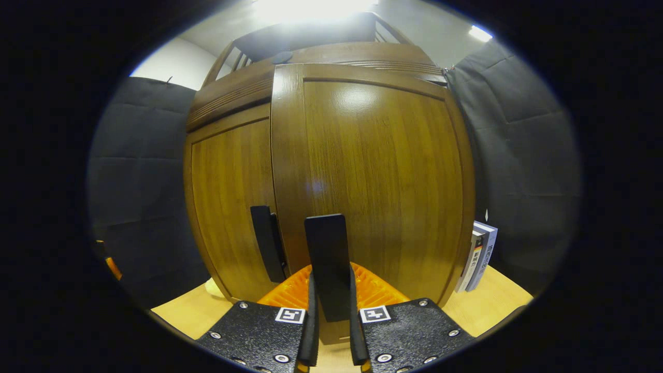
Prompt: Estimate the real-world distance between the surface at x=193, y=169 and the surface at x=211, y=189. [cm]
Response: 8.2 cm

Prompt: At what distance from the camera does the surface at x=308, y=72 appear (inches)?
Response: 5.8 in

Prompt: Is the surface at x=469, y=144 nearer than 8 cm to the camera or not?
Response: no

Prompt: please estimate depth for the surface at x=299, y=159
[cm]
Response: 15.3 cm

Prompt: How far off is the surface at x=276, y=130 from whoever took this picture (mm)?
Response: 149 mm

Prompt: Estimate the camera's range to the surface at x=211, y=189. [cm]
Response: 26.3 cm

